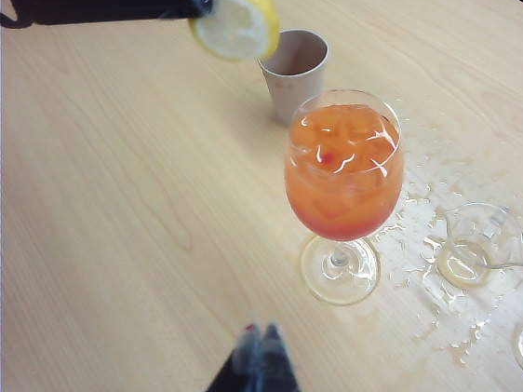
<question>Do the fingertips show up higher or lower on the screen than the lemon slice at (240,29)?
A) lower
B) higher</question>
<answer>A) lower</answer>
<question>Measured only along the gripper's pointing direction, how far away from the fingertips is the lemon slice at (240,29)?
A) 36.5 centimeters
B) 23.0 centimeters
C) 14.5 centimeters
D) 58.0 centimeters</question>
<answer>C) 14.5 centimeters</answer>
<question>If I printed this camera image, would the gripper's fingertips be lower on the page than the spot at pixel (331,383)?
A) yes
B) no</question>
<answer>B) no</answer>
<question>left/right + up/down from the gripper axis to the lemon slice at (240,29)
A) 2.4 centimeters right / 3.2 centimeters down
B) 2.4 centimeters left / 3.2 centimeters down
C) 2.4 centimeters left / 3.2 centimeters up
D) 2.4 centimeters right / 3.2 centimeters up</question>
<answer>C) 2.4 centimeters left / 3.2 centimeters up</answer>
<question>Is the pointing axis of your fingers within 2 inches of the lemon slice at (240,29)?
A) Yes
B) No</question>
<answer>A) Yes</answer>
